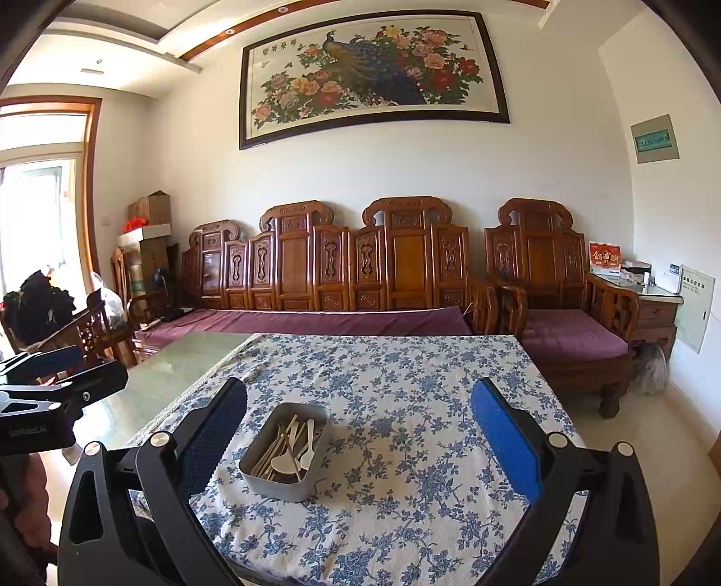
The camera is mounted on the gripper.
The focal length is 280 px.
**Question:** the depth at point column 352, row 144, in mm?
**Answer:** 1521 millimetres

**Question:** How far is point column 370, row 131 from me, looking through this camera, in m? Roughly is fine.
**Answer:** 1.47 metres

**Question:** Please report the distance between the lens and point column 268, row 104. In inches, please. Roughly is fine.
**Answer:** 59 inches

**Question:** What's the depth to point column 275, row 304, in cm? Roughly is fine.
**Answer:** 176 centimetres

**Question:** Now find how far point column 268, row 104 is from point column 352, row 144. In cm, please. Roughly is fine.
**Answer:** 73 centimetres

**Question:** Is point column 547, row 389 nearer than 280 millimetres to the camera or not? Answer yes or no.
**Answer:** no

